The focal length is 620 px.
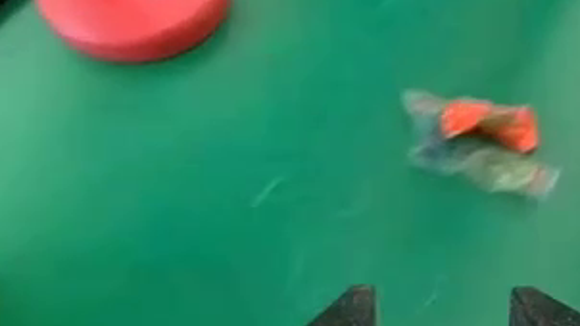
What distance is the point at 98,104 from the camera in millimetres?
497

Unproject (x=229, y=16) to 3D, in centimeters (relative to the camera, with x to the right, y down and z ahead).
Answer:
(-4.7, -12.0, 53.4)

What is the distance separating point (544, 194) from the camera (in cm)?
43.8

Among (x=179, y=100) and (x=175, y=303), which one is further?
(x=179, y=100)

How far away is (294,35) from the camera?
52.3 cm

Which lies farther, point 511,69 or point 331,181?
point 511,69

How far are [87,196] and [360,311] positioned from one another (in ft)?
1.299

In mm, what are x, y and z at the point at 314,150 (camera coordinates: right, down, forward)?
(19, -9, 468)

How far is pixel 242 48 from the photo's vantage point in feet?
1.698

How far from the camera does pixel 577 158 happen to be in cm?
45.4

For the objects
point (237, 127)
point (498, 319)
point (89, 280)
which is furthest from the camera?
point (237, 127)

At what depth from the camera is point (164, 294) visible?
1.377ft

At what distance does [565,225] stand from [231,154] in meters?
0.250

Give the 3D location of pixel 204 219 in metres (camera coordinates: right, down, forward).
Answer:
(-0.057, 0.040, 0.445)

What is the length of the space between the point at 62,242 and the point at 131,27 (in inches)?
6.60

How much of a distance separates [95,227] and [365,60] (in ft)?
0.783

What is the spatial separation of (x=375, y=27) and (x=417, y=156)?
127 millimetres

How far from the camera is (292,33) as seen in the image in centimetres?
52.4

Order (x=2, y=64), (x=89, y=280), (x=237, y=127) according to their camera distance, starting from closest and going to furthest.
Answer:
1. (x=89, y=280)
2. (x=237, y=127)
3. (x=2, y=64)

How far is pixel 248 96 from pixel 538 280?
10.09 inches

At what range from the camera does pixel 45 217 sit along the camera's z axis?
45.3cm

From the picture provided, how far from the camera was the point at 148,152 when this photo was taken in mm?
474

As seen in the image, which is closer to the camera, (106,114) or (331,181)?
(331,181)
